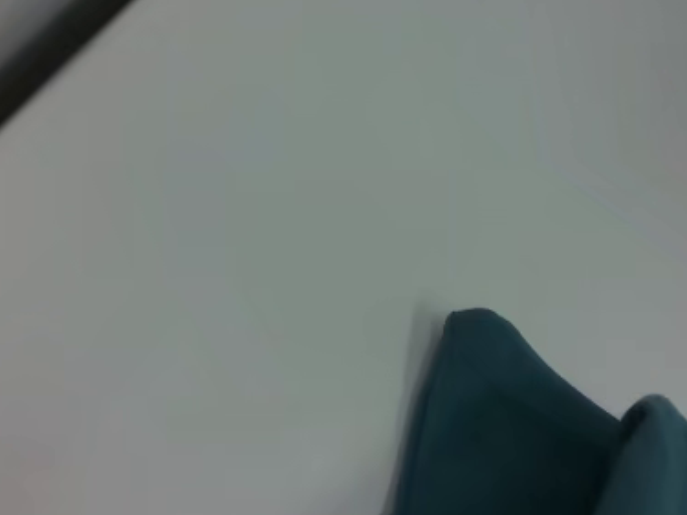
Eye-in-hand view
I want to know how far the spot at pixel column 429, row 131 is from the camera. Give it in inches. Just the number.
17.1
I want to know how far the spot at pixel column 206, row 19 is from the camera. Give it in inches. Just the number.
15.7
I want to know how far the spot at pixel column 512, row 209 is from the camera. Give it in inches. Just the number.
16.9
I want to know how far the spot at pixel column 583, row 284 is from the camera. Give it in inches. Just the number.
16.5
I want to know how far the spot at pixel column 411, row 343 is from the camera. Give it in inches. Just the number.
13.4
